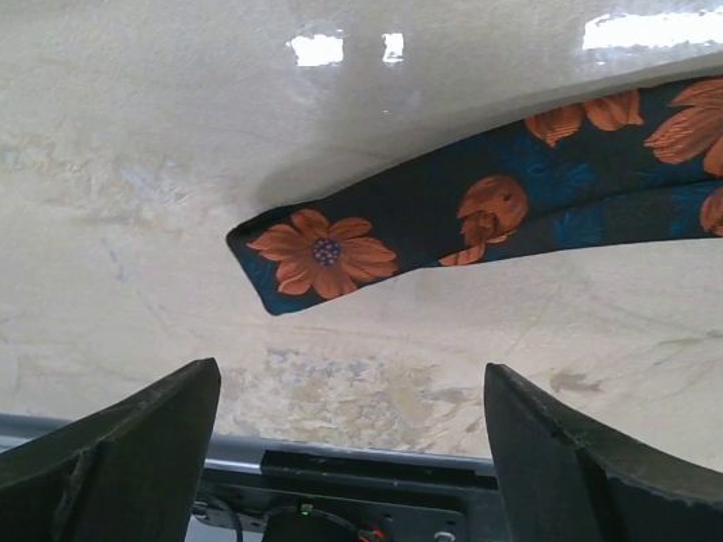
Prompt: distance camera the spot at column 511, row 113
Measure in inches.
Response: 6.3 inches.

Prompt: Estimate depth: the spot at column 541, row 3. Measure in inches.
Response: 5.5 inches.

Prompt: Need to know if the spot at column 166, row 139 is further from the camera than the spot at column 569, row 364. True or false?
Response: False.

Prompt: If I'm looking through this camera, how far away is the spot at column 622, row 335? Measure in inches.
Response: 8.2 inches.

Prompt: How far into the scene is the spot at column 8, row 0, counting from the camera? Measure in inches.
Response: 6.7 inches.

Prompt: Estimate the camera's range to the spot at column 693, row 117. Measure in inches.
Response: 5.5 inches.

